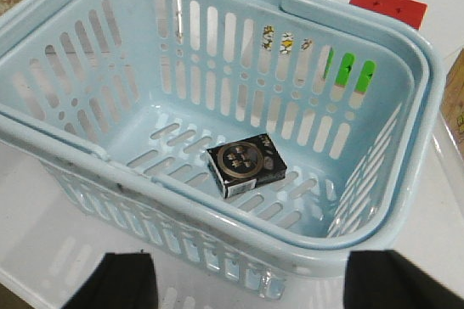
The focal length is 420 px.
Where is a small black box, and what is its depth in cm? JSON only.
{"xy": [248, 163], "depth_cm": 43.9}
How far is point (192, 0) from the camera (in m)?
0.389
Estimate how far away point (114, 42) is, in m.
0.413
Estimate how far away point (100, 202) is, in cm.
37.1
